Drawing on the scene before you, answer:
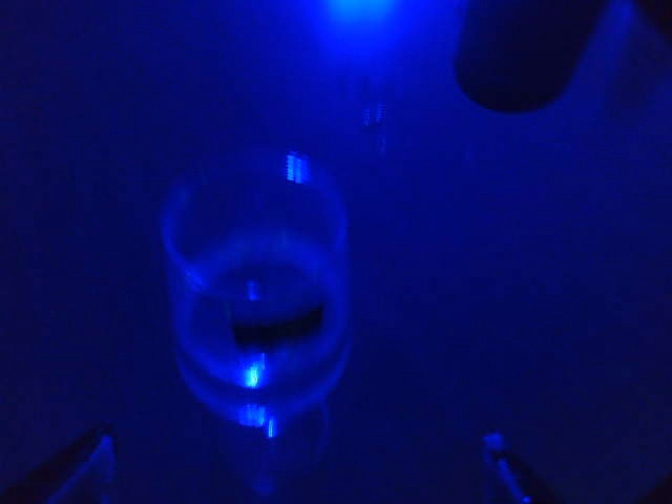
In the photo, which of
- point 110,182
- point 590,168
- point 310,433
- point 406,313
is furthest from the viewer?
point 590,168

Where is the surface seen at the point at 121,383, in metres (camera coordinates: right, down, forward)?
(-0.159, 0.093, 0.341)

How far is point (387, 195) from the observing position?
476 mm

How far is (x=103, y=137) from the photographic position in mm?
496

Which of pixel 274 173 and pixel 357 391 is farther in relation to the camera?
pixel 274 173

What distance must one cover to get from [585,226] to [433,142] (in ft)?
0.59

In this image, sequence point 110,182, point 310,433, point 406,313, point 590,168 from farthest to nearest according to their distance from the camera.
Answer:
point 590,168 → point 110,182 → point 406,313 → point 310,433

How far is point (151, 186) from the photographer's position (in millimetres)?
459

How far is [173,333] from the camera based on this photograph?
0.37m

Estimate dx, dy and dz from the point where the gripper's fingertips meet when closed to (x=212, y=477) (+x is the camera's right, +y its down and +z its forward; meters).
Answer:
(-0.076, 0.106, 0.214)

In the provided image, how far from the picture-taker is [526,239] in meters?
0.45

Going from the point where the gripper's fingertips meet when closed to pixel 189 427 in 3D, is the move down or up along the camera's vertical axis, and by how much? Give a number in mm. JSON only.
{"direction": "down", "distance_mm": 81}

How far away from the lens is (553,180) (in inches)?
20.05

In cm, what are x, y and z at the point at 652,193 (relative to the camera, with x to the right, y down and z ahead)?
(32.6, -6.3, 50.8)

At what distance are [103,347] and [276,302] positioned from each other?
0.886 feet

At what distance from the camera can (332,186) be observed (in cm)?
47.8

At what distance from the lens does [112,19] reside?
0.64 meters

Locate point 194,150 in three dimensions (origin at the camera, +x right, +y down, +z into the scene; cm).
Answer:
(-15.5, -10.6, 49.4)

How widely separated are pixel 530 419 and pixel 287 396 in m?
0.23

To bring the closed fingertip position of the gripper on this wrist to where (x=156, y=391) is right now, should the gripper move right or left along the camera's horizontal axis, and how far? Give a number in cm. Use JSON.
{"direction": "left", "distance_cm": 12.4}

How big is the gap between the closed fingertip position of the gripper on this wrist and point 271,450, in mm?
247

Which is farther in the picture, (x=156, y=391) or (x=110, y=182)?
(x=110, y=182)

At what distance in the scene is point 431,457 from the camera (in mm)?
327

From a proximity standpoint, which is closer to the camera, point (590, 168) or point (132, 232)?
point (132, 232)

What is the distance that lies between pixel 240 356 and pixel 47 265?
0.31 meters

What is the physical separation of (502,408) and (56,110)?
529 millimetres

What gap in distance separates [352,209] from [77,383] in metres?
0.27
